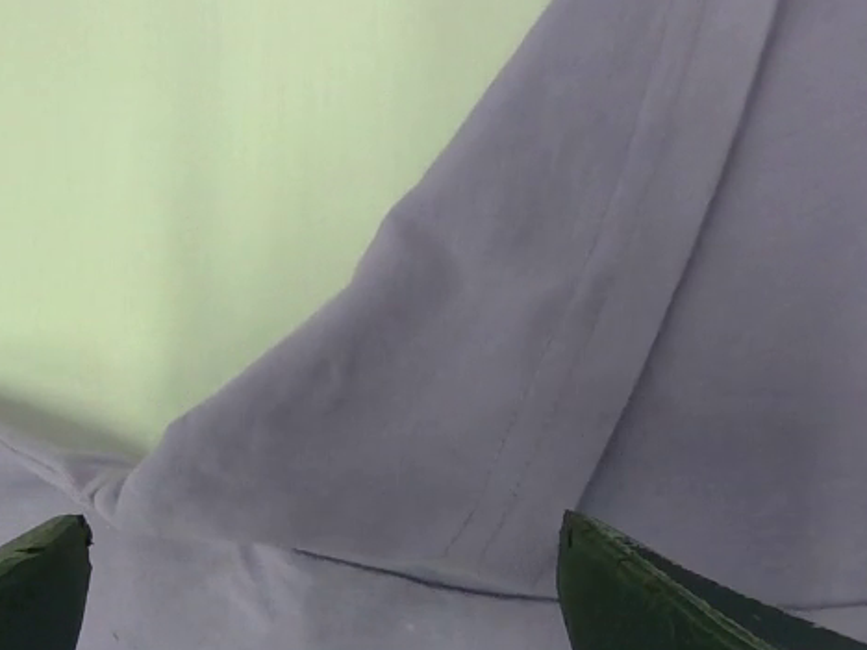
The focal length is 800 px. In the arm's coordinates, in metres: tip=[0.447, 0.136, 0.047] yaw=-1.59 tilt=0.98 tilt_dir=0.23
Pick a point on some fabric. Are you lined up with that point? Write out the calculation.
Fabric: pixel (721, 317)
Going straight down, the gripper lands at: (362, 525)
Gap right in the picture ~ 0.071 m
Gap up in the picture ~ 0.041 m
Picture right, in the arm's axes = (cos(yaw), sin(yaw)) = (cos(-1.59), sin(-1.59)) = (-0.019, -1.000)
Picture up, in the arm's axes = (-sin(yaw), cos(yaw)) = (1.000, -0.019)
Move = gap right * picture right + gap up * picture up = 0.071 * (-0.019, -1.000) + 0.041 * (1.000, -0.019) = (0.040, -0.072) m
Goal = tip + move = (0.447, 0.136) + (0.040, -0.072) = (0.487, 0.064) m
Length of the move = sqrt(0.040**2 + (-0.072)**2) = 0.082 m
Lined up (within 0.02 m)? 0.082 >= 0.02, so no
